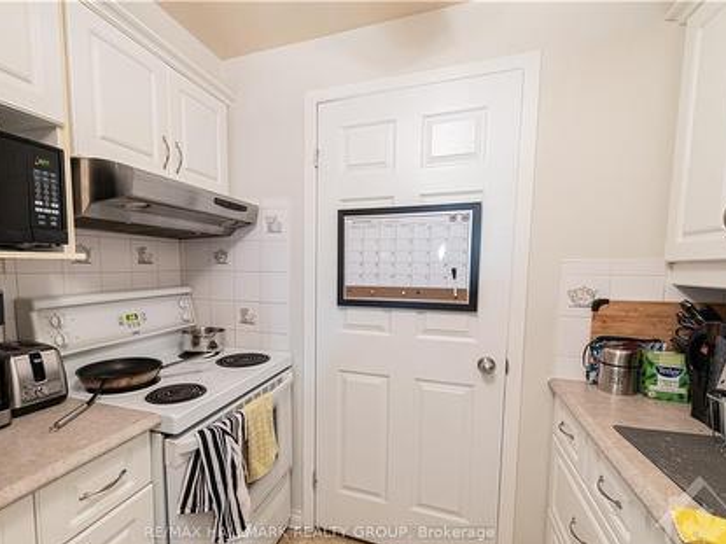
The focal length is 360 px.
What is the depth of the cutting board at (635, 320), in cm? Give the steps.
Opposite edges: (590, 318), (677, 322)
True size ≈ 32.1 cm
Apparent size = √((677 − 590)² + (322 − 318)²) = 87 px
Depth = focal length × true size / apparent size = 360 × 32.1 / 87 = 132.8 cm
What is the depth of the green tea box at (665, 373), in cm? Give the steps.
Opposite edges: (665, 350), (665, 400)
True size ≈ 17.1 cm
Apparent size = 400 − 350 = 50 px
Depth = focal length × true size / apparent size = 360 × 17.1 / 50 = 123.1 cm
